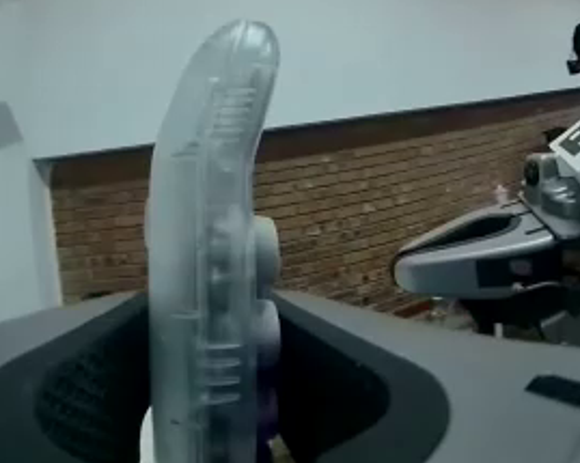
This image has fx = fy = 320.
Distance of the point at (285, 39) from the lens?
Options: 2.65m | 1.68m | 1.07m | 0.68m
1.68m
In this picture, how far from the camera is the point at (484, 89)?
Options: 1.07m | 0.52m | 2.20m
2.20m
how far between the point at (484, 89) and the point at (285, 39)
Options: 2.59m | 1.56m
1.56m
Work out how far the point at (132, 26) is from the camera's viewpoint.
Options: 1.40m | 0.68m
1.40m
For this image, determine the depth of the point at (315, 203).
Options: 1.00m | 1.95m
1.95m
